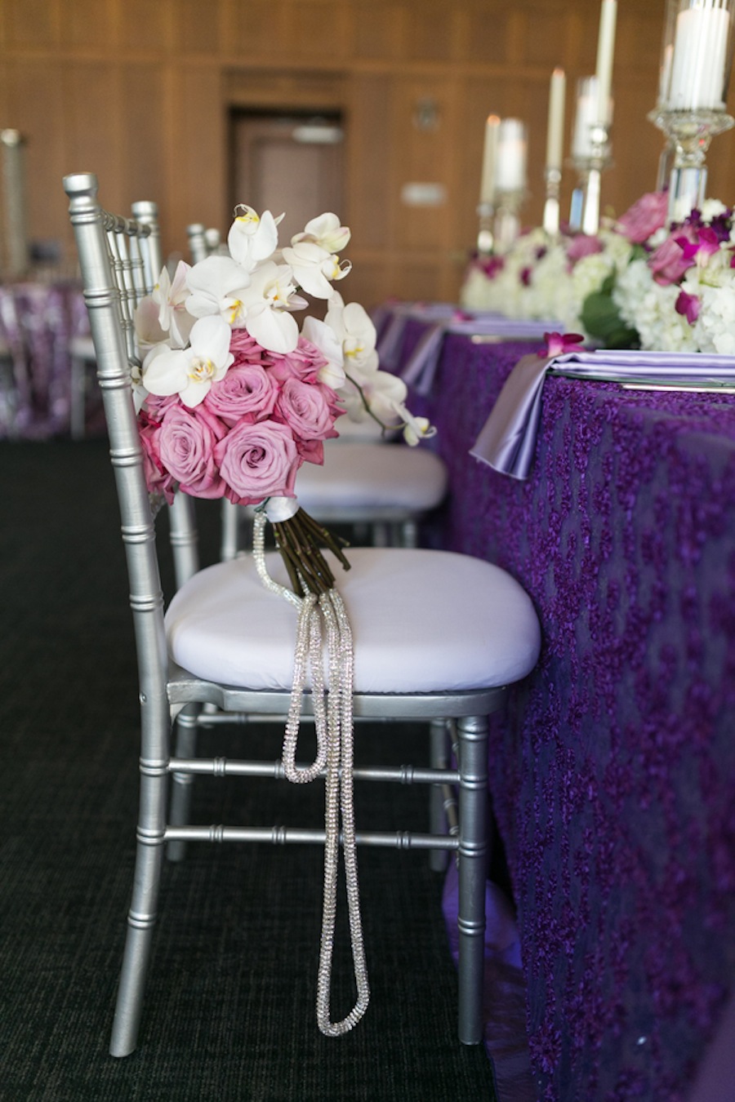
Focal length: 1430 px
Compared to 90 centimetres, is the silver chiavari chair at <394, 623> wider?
no
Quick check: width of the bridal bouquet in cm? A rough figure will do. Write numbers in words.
thirty-one centimetres
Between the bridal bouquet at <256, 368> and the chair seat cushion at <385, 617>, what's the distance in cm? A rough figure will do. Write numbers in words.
twenty-nine centimetres
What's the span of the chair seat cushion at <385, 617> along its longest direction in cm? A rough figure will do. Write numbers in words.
thirty-nine centimetres
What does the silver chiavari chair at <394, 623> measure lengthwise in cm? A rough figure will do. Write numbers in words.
one hundred two centimetres
